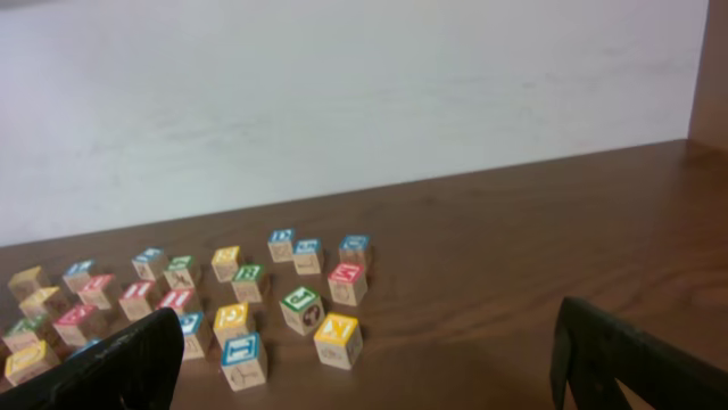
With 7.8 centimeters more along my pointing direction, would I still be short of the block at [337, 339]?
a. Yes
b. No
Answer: a.
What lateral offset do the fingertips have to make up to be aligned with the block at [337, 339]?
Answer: left: 2.0 centimeters
